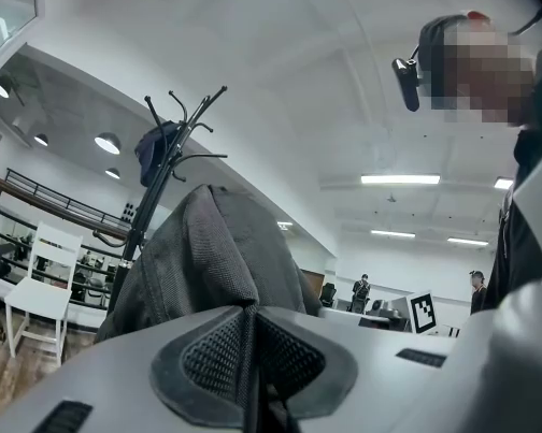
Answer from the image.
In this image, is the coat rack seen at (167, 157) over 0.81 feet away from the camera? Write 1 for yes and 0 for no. 1
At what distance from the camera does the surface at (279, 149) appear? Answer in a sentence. The distance from the camera to the surface at (279, 149) is 9.3 feet.
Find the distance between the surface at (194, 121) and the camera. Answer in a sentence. In this image, the depth of the surface at (194, 121) is roughly 1.8 feet.
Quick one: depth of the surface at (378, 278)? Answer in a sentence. The range from the camera to the surface at (378, 278) is 16.1 feet.
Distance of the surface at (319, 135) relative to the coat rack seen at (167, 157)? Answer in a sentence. The real-world distance between the coat rack seen at (167, 157) and the surface at (319, 135) is approximately 9.9 feet.
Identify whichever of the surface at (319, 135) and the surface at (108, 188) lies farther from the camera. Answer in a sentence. Seen from the camera, of the surface at (319, 135) and the surface at (108, 188) the further one is the surface at (108, 188).
